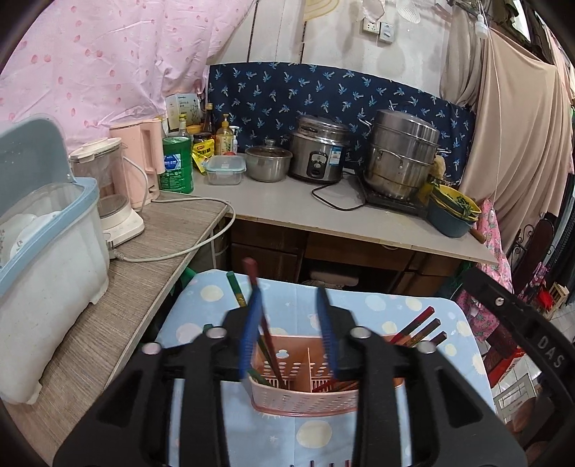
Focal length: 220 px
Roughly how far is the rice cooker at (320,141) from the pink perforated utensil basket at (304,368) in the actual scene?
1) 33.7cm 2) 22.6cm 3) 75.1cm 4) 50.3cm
3
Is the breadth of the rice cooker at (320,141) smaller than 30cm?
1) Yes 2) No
1
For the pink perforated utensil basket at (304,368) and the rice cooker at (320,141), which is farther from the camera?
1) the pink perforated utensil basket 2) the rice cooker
2
